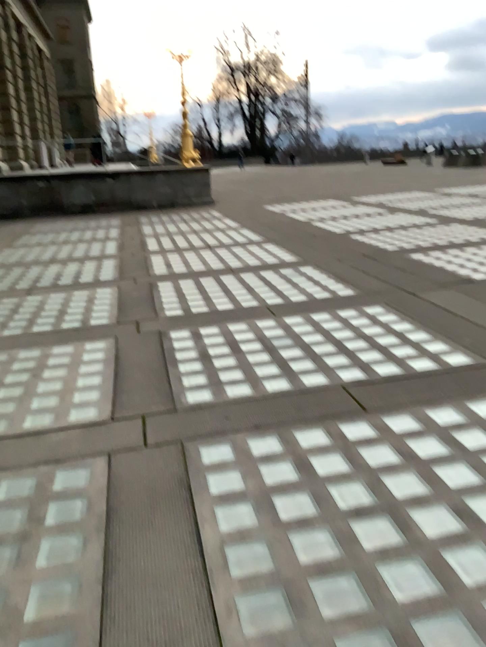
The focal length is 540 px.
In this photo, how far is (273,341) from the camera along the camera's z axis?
4.32 metres

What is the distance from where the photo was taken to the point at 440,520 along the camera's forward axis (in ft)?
7.72

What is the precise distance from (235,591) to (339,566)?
1.29 feet

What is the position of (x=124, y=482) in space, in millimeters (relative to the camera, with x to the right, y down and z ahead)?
(-585, 826, 2682)

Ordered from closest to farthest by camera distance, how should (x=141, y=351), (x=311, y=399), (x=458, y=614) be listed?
(x=458, y=614) < (x=311, y=399) < (x=141, y=351)

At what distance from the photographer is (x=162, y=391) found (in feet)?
12.2

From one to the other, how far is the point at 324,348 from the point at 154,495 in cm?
205

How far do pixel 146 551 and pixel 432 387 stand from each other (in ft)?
7.29

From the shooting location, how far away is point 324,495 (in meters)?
2.36

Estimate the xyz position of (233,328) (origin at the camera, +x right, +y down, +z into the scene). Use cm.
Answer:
(-8, 10, 459)

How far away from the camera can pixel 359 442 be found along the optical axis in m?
2.91

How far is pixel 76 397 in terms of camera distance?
3.79m

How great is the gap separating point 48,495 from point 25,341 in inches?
90.5

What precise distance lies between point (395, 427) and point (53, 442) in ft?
6.31

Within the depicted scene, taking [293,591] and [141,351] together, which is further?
[141,351]

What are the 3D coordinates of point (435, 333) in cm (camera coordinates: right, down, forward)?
(168, 15, 469)

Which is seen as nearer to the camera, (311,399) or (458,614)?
(458,614)

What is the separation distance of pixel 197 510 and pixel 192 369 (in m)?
1.85

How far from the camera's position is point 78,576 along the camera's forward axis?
2.05 metres

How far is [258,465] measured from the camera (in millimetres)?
2752

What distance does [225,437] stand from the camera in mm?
3045

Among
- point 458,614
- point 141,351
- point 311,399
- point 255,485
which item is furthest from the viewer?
point 141,351

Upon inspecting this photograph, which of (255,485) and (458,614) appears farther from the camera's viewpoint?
(255,485)
